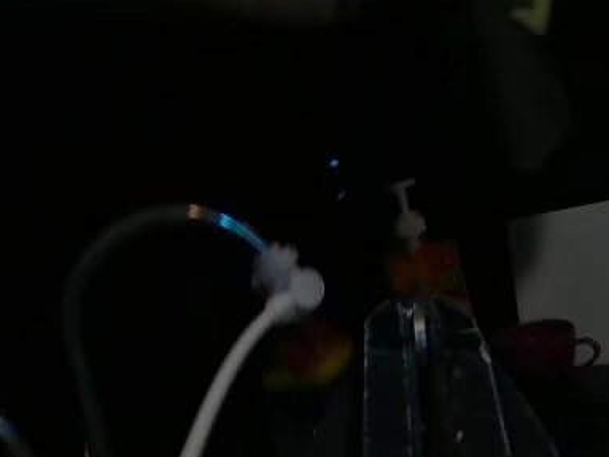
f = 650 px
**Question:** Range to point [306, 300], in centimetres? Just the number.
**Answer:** 48

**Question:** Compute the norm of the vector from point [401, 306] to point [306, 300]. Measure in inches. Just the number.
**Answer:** 15

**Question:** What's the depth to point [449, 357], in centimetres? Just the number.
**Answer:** 8

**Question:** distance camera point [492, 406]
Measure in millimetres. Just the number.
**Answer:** 77

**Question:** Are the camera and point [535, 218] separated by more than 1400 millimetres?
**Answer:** nope

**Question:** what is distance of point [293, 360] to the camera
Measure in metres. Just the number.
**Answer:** 0.62

